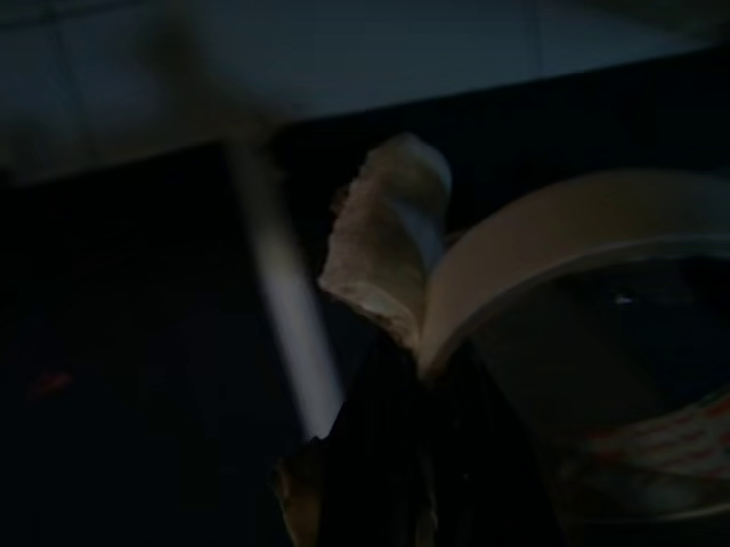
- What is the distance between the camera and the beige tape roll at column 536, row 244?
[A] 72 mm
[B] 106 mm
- [A] 72 mm
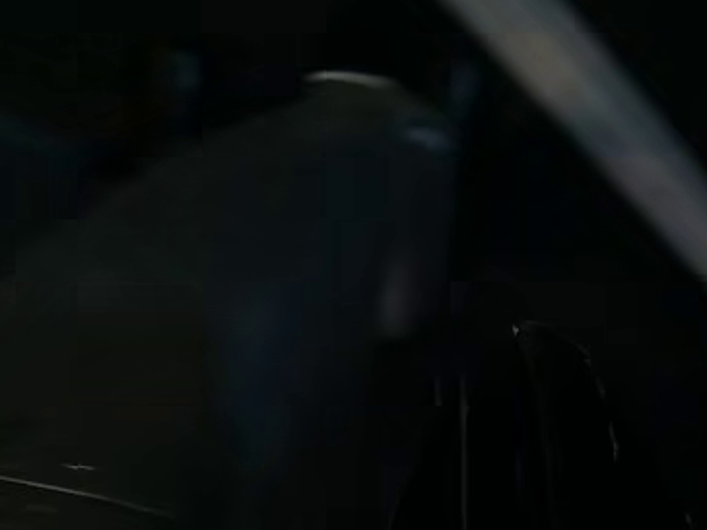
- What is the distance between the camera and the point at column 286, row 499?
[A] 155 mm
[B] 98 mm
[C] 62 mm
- [B] 98 mm
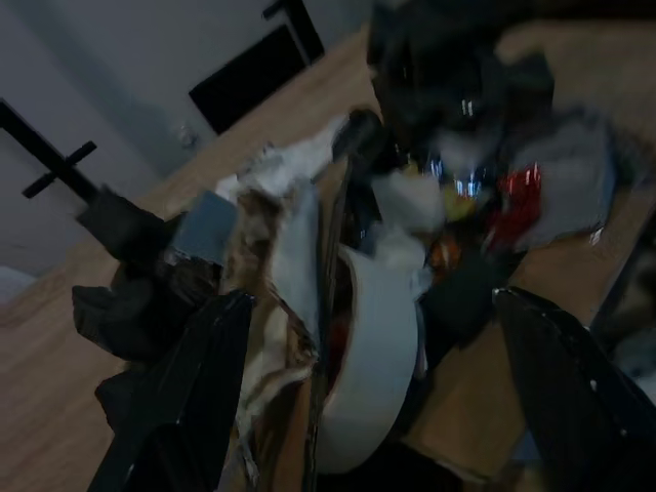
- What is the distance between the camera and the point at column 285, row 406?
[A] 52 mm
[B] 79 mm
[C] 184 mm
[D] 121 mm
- [D] 121 mm
